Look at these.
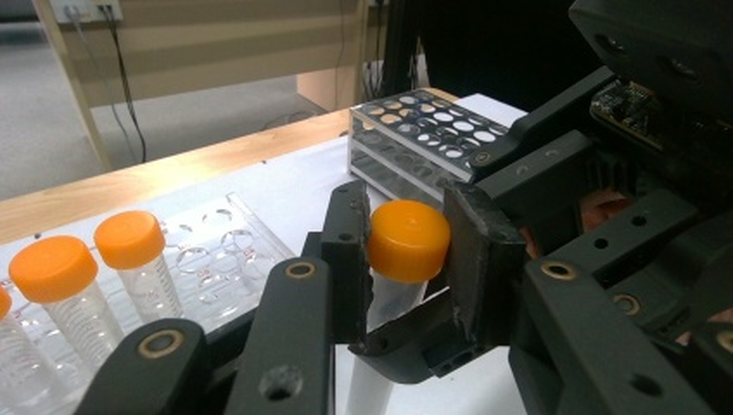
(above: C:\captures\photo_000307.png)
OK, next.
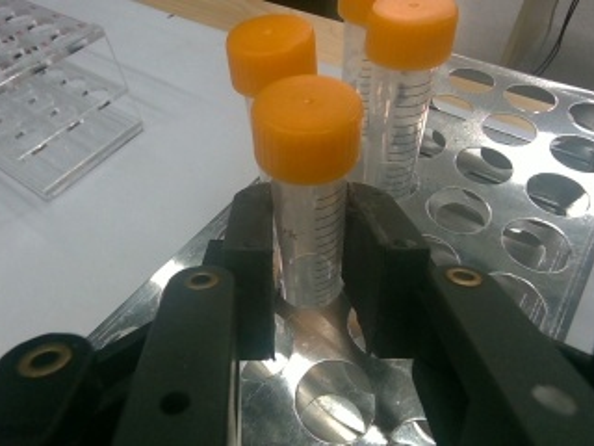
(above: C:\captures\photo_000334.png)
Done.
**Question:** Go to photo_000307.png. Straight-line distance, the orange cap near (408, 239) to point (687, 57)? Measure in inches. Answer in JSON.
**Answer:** {"answer_in": 2.6}

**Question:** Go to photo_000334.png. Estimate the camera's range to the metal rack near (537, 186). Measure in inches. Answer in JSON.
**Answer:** {"answer_in": 5.3}

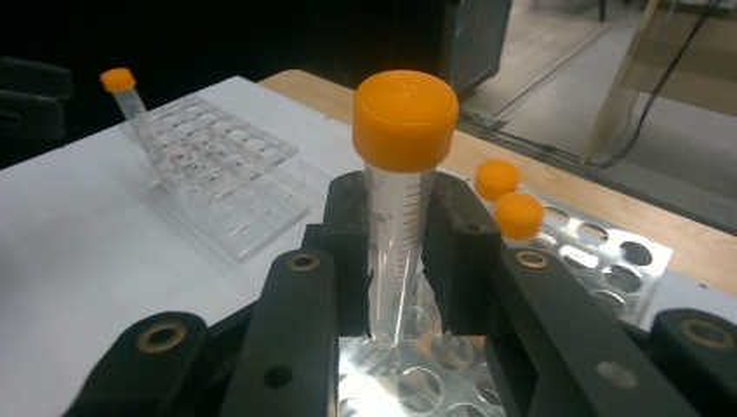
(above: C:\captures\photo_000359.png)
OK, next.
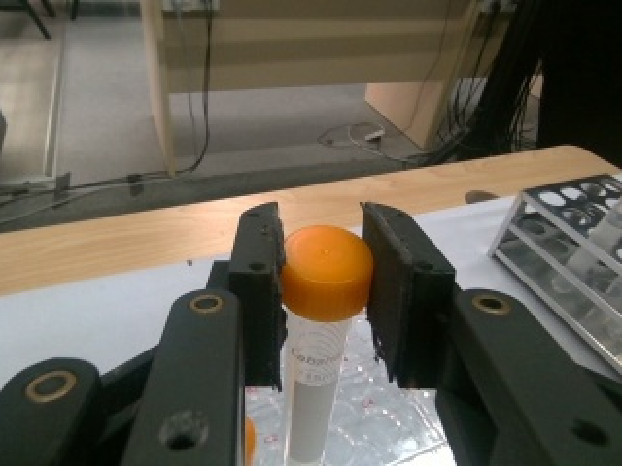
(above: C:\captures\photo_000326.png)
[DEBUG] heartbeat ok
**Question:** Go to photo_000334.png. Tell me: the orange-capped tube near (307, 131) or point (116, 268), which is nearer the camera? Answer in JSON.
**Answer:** {"answer": "orange-capped tube near (307, 131)"}

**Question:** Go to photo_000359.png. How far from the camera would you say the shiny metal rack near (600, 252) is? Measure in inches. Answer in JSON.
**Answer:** {"answer_in": 8.5}

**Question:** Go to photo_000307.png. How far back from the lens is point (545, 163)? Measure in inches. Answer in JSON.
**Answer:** {"answer_in": 4.4}

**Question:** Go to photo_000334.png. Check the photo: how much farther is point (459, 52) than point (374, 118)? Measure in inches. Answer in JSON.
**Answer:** {"answer_in": 59.5}

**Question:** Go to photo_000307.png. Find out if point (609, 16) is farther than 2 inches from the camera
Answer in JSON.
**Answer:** {"answer": true}

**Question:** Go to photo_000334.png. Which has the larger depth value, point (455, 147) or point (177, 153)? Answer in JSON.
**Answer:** {"answer": "point (177, 153)"}

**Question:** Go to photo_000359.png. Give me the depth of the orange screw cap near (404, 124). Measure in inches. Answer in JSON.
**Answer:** {"answer_in": 2.5}

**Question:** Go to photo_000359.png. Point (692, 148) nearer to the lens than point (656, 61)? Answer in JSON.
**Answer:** {"answer": false}

